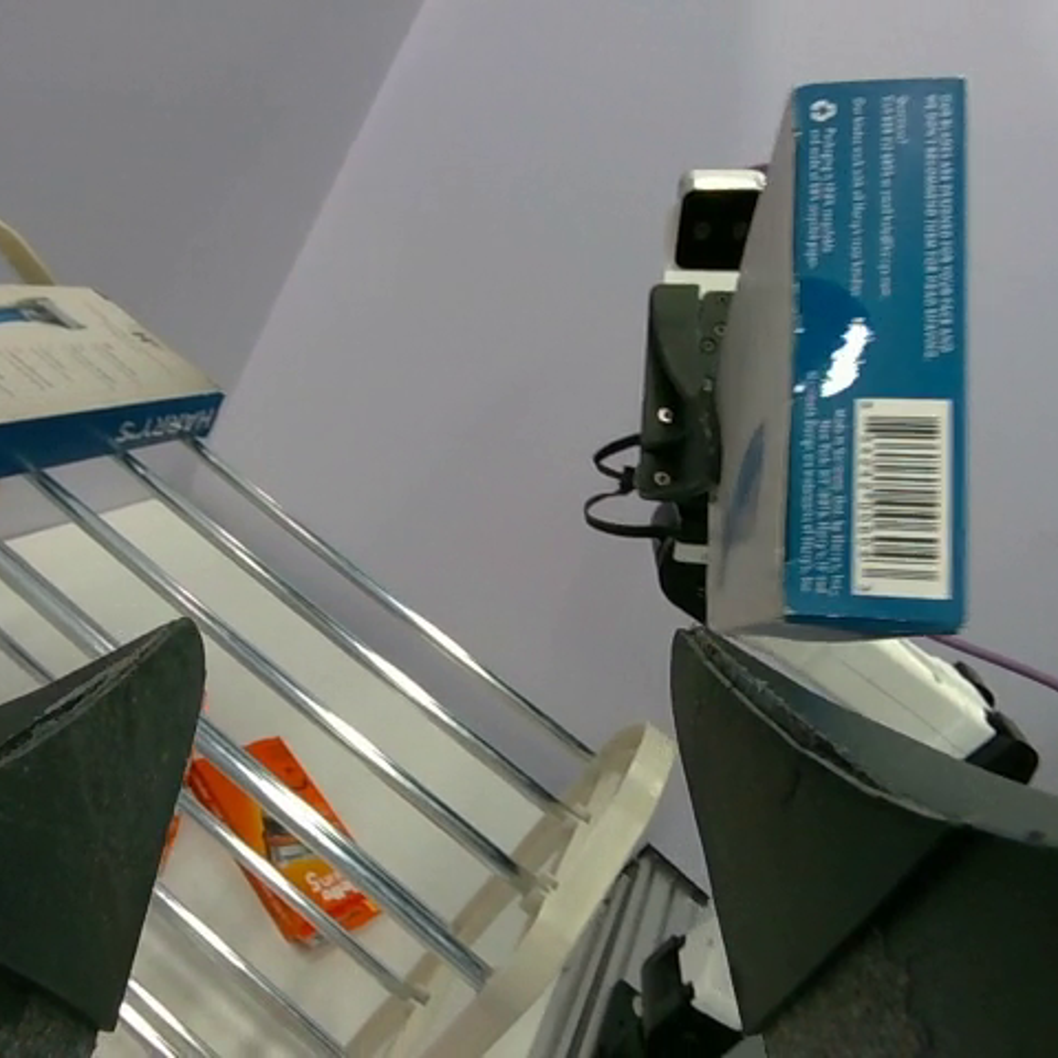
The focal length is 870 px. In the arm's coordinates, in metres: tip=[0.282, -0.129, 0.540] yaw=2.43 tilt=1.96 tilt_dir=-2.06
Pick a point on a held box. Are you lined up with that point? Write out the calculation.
Held box: at (871, 353)
Going straight down, the gripper lands: below the image
Gap right in the image ≈ 0.053 m
Gap up in the image ≈ 0.039 m
Image right, in the arm's axes = (cos(yaw), sin(yaw)) = (cos(2.43), sin(2.43)) = (-0.757, 0.653)
Image up, in the arm's axes = (-sin(yaw), cos(yaw)) = (-0.653, -0.757)
Move = gap right × image right + gap up × image up = 0.053 × (-0.757, 0.653) + 0.039 × (-0.653, -0.757) = (-0.066, 0.005) m
Target = tip + move = (0.282, -0.129) + (-0.066, 0.005) = (0.216, -0.124) m
Length of the move = √((-0.066)² + 0.005²) = 0.066 m
Lined up (within 0.02 m)? 0.066 ≥ 0.02, so no
